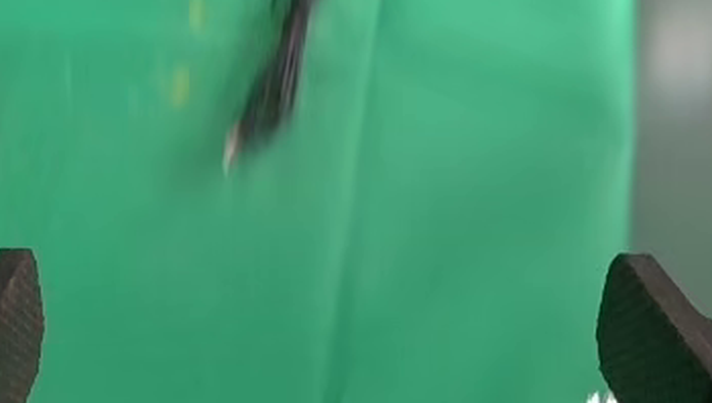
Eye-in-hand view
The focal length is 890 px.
camera depth of point column 538, row 145 = 51.7 cm.
larger camera distance point column 234, row 318 or point column 51, row 23 = Point column 51, row 23.
real distance point column 283, row 147 to point column 234, row 318 = 10.4 cm.
estimated depth of point column 505, row 147 = 51.5 cm.
depth to point column 283, row 147 = 50.2 cm.
point column 458, row 365–point column 505, row 147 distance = 13.2 cm.
